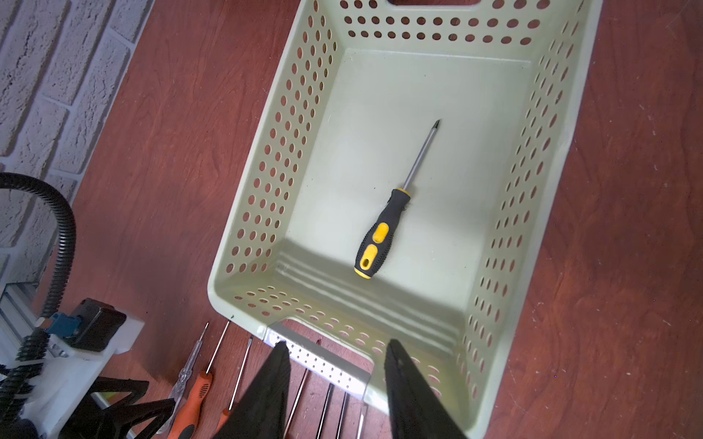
Question: In three-dimensional space, how far apart are the black-and-yellow screwdriver at 376,236 and the pale green bin at 289,133?
[1] 0.125 meters [2] 0.182 meters [3] 0.264 meters
Answer: 1

Question: Report the depth value at the pale green bin at 289,133.
[1] 0.024 meters [2] 0.112 meters [3] 0.051 meters [4] 0.241 meters
Answer: 4

Question: Guess how far the spot at pixel 465,130 is from the lens.
[1] 0.495 meters [2] 0.110 meters [3] 1.049 meters [4] 0.233 meters
Answer: 4

Question: The black-and-yellow screwdriver at 376,236 is how far from the camera?
[1] 0.909 meters [2] 0.452 meters [3] 1.826 meters [4] 0.225 meters
Answer: 4

Question: what is distance of the spot at pixel 443,163 to the camera
[1] 0.336 meters [2] 0.236 meters [3] 0.480 meters [4] 0.165 meters
Answer: 2

Question: What's the depth to the spot at pixel 64,355?
[1] 0.209 meters [2] 0.100 meters [3] 0.048 meters [4] 0.023 meters
Answer: 1

